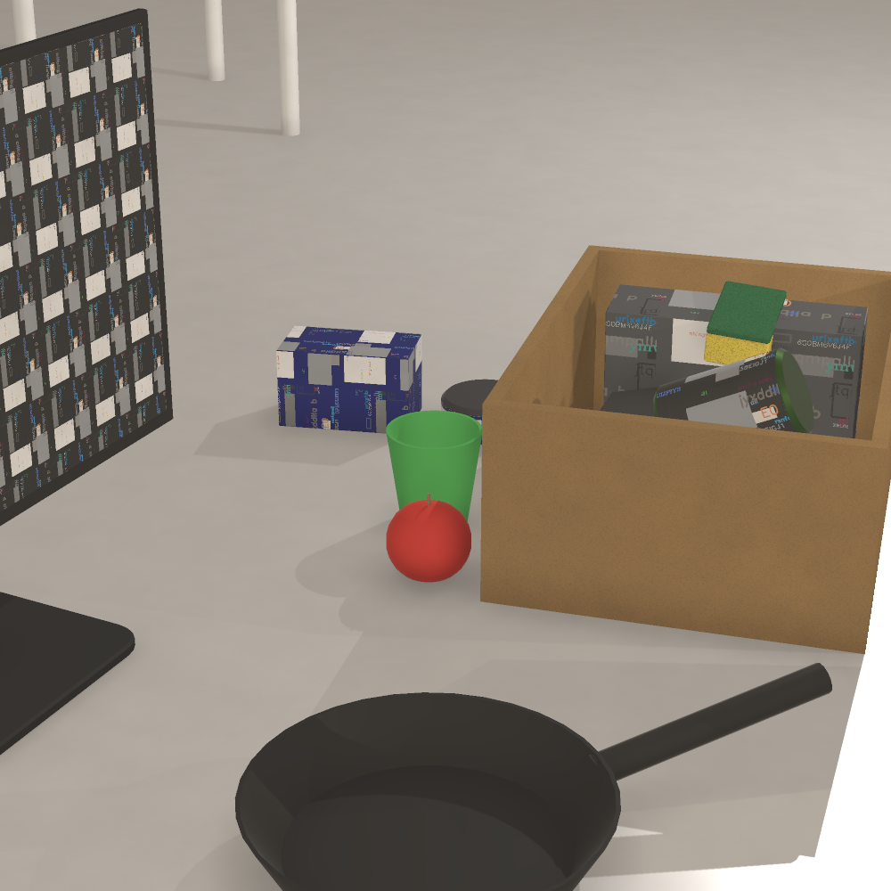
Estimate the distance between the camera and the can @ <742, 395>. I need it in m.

1.45 meters

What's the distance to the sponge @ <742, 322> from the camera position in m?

1.62 meters

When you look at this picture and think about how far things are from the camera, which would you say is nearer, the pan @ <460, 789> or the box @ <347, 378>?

the pan

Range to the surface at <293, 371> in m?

1.77 meters

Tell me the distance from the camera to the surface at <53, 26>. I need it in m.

3.50 meters

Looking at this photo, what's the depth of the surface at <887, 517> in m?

1.62 meters

